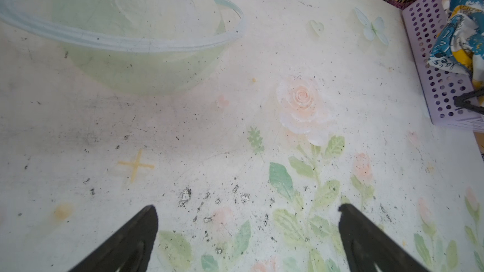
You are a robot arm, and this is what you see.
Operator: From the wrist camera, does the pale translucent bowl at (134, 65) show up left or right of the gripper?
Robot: Left, I think.
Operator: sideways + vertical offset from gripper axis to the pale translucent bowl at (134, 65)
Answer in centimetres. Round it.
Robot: You'd move 13 cm left and 3 cm up.
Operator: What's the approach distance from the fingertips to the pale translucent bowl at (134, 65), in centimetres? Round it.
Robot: About 16 cm along the axis.
